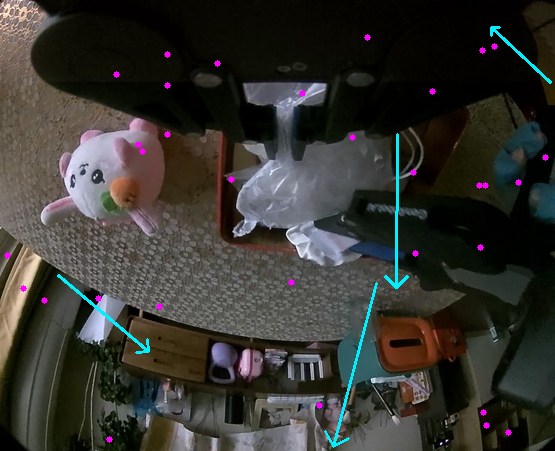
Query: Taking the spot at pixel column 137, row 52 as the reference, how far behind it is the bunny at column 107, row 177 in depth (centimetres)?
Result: 13 cm
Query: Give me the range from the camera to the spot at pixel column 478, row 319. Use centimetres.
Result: 206 cm
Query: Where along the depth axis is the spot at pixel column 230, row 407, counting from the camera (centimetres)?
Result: 132 cm
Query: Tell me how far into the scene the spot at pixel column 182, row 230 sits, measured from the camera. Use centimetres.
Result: 32 cm
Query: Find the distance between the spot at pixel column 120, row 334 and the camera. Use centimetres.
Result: 120 cm
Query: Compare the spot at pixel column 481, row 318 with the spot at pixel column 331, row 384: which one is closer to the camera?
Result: the spot at pixel column 331, row 384
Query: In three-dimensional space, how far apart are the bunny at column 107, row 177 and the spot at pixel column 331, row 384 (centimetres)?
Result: 193 cm
